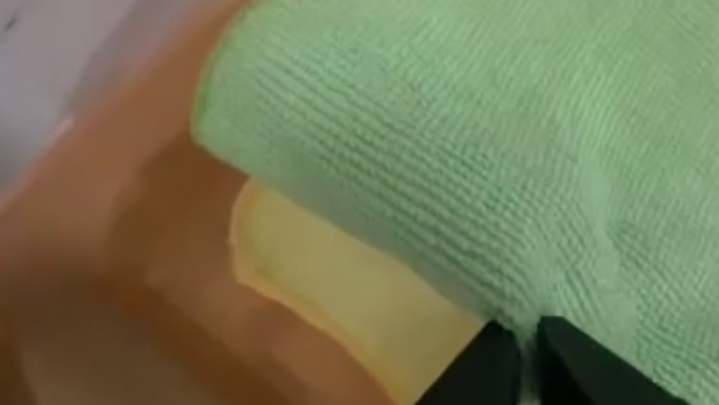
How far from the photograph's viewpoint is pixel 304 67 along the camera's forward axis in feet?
0.36

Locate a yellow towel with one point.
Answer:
(335,286)

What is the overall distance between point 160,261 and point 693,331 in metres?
0.13

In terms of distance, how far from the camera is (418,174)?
110 millimetres

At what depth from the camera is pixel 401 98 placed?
0.369ft

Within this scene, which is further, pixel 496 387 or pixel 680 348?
pixel 680 348

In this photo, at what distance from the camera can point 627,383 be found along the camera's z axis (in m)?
0.07

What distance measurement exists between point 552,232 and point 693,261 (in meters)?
0.04

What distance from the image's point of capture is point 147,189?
17.2 cm

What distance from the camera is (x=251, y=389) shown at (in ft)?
0.64

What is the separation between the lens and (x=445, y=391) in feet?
0.25

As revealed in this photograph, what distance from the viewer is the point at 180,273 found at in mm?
186

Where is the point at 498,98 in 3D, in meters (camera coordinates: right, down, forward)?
(0.025, -0.018, 0.117)

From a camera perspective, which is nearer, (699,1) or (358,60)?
(358,60)

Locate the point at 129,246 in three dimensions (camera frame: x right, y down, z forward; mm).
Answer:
(-56, 11, 177)

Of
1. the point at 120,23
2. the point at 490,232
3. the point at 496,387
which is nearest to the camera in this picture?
the point at 496,387

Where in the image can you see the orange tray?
(63, 339)

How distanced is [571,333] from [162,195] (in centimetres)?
11.5
